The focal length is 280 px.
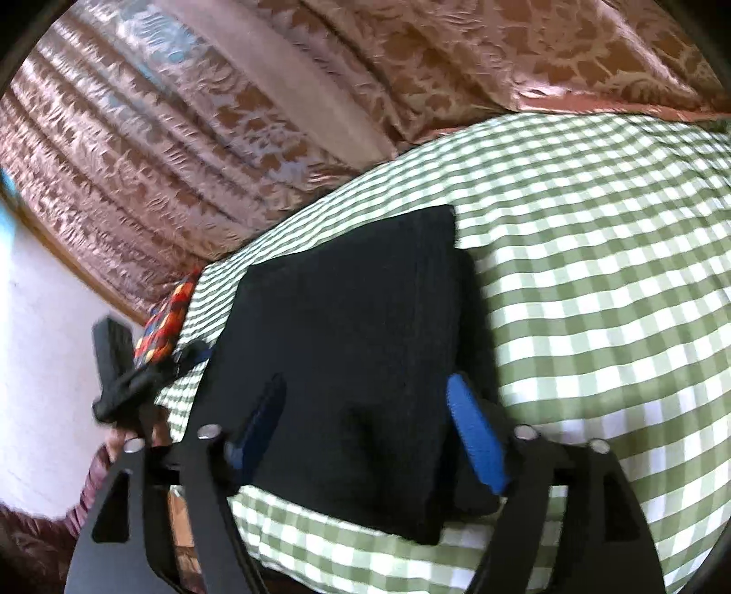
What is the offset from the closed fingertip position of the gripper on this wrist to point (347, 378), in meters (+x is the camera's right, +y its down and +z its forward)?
(-0.012, 0.006, 0.032)

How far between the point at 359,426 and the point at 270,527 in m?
0.14

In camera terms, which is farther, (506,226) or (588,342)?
(506,226)

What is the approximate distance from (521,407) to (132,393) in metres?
0.34

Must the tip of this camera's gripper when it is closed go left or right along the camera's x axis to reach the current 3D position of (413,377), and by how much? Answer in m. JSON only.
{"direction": "right", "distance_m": 0.023}

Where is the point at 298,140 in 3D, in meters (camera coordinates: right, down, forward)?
(-0.114, -0.282, 0.408)

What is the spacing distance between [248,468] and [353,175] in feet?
1.68

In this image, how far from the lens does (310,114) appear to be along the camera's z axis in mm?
354

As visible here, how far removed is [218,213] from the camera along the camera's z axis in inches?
21.41

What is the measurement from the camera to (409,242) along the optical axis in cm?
18.1

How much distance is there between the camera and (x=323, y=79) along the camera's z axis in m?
0.30

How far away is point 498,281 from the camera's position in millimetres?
193

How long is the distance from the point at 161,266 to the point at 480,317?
3.103 feet

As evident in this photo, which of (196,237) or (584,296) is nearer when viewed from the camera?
(584,296)

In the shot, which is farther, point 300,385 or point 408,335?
point 300,385

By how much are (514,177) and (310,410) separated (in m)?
0.29

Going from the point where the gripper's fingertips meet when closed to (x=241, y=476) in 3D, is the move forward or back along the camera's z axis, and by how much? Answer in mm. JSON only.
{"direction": "back", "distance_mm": 65}

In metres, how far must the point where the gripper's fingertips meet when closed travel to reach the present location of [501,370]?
0.09

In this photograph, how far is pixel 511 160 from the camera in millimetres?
261

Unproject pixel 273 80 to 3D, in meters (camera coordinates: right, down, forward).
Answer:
(-0.132, -0.326, 0.291)

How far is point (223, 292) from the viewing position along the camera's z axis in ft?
1.88

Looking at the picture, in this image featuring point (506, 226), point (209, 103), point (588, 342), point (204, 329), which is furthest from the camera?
point (204, 329)

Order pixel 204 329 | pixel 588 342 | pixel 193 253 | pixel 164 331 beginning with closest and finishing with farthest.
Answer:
pixel 588 342
pixel 204 329
pixel 164 331
pixel 193 253

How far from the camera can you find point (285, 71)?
0.921 ft

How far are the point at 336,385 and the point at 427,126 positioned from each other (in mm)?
430

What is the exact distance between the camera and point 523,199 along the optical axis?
0.22m

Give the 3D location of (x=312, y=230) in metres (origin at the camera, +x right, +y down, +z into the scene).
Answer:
(-0.086, -0.124, 0.440)
